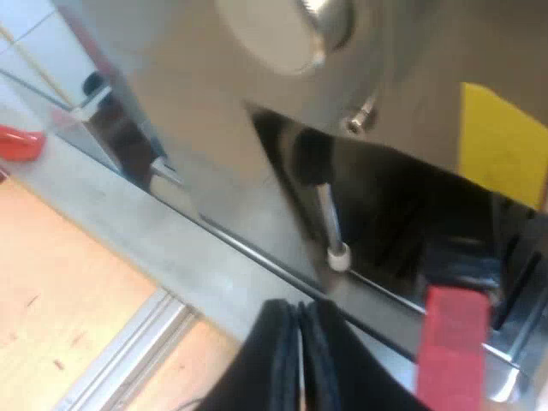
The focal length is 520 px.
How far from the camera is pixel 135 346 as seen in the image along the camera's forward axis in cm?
38.0

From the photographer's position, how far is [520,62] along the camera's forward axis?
0.410 ft

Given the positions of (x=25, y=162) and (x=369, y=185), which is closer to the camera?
(x=369, y=185)

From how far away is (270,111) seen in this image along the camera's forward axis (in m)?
0.23

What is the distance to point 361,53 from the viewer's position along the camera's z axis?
0.16 metres

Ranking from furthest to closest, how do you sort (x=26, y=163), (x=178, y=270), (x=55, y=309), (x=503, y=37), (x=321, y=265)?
(x=26, y=163) > (x=55, y=309) > (x=178, y=270) > (x=321, y=265) > (x=503, y=37)

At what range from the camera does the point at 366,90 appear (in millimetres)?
166

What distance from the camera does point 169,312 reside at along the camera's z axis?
15.17 inches

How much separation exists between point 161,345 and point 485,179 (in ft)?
0.96

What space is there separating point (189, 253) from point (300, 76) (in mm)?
226

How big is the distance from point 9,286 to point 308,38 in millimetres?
408

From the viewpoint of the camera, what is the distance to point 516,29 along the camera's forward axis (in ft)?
0.39

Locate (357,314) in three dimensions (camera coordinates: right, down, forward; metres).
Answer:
(0.049, 0.061, 0.331)

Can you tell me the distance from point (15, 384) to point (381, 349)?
0.936 ft

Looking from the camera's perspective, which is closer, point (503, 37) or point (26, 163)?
point (503, 37)

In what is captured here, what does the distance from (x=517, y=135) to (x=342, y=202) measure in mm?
168

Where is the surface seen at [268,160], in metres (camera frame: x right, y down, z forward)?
(-0.006, -0.028, 0.253)

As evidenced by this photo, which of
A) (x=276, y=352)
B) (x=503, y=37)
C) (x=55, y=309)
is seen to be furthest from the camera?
(x=55, y=309)

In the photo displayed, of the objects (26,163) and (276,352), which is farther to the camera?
(26,163)

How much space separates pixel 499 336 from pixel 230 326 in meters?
0.16

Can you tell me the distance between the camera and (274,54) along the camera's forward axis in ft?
0.55

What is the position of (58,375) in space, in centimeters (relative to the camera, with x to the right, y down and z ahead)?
(-16.8, 11.9, 39.6)

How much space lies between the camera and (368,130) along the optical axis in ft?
0.58
